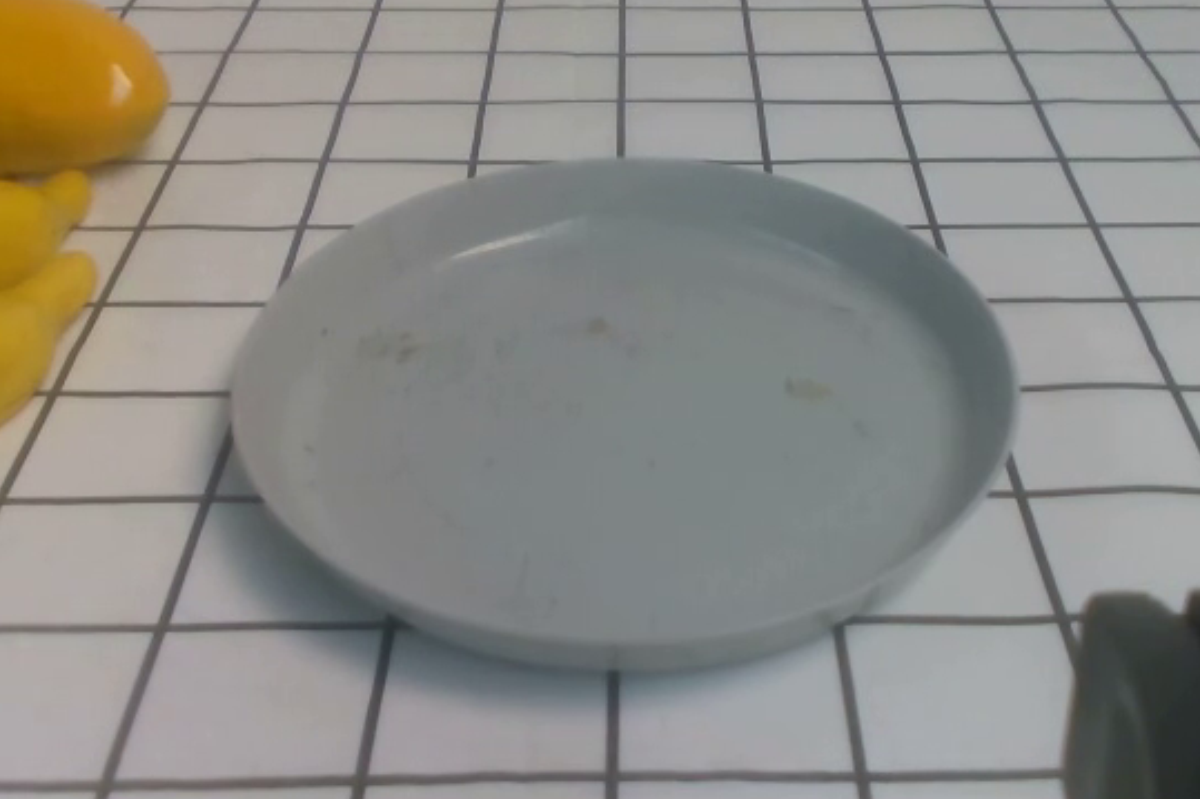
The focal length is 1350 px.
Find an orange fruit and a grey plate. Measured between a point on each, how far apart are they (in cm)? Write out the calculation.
Orange fruit: pixel (54, 74), depth ≈ 41.6 cm
Grey plate: pixel (631, 399), depth ≈ 35.8 cm
Offset in the image plane ≈ 20.4 cm
Depth offset = 41.6 - 35.8 = 5.8 cm
Total distance = sqrt(offset in the image plane^2 + depth offset^2) = sqrt(20.4^2 + 5.8^2) = 21.2 cm
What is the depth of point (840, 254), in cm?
40.0
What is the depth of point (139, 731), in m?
0.279
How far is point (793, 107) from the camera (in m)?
0.489
